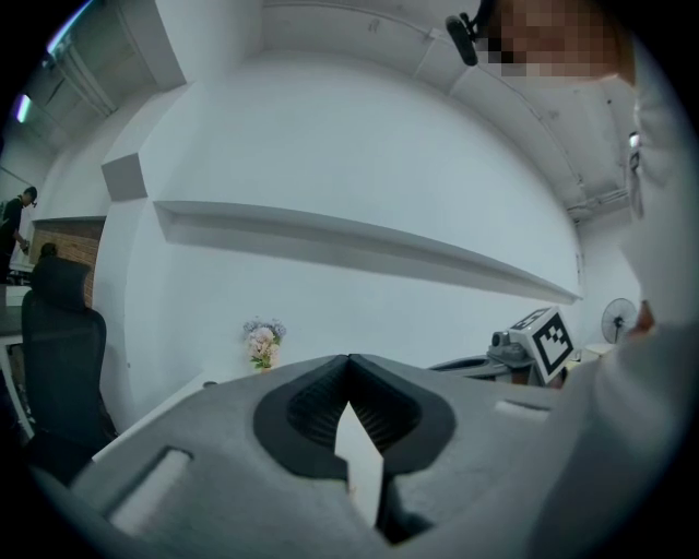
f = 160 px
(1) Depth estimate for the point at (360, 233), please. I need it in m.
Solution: about 0.714 m
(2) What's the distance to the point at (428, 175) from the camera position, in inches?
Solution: about 26.9 in
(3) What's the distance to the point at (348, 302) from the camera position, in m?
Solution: about 0.727 m
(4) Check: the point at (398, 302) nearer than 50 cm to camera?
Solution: no
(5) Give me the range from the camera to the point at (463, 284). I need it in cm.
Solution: about 85.2 cm
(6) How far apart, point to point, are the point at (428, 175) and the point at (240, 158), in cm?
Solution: about 85.7 cm
